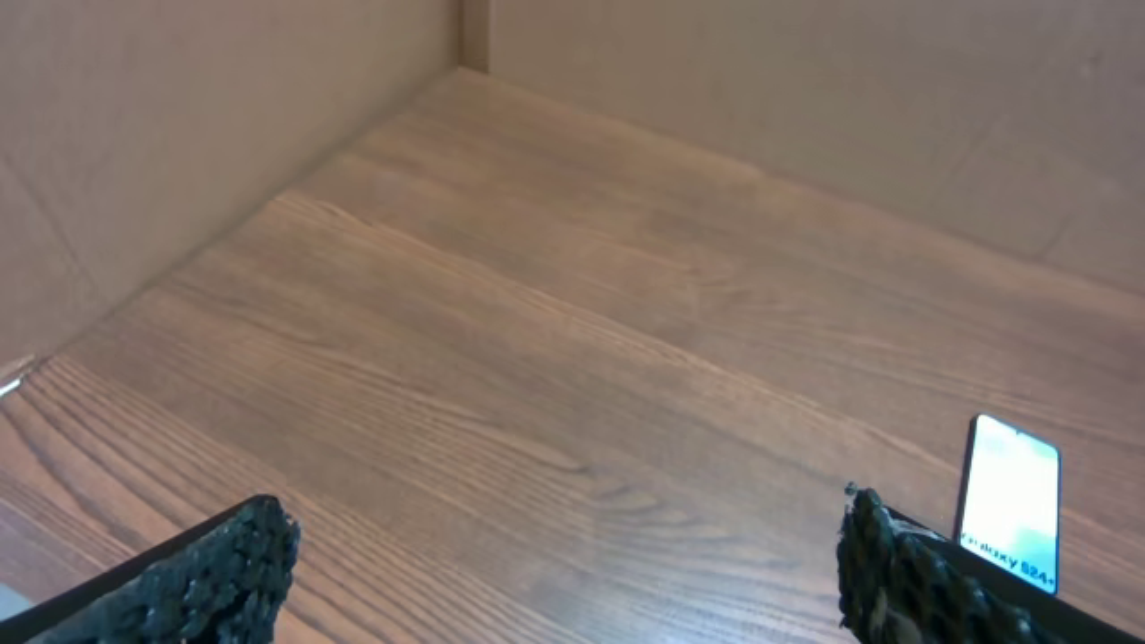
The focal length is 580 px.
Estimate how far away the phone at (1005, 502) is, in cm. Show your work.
Physical size ≈ 8.6 cm
Opposite edges: (962, 499), (1058, 507)
Size in the image = √((1058 - 962)² + (507 - 499)²) = 96 px
Depth = focal length × physical size / size in the image = 580 × 8.6 / 96 = 52.0 cm
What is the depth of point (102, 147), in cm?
48.5
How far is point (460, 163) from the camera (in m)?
0.756
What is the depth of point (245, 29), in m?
0.571
